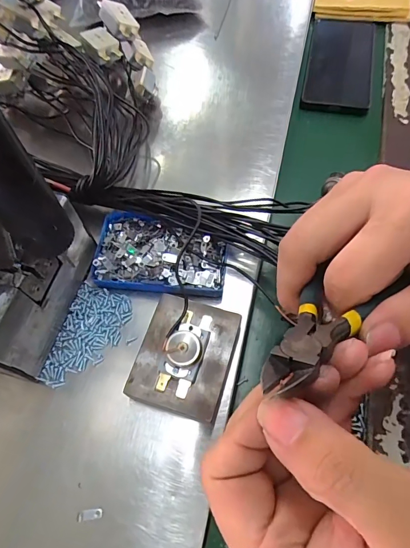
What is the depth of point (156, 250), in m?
0.31
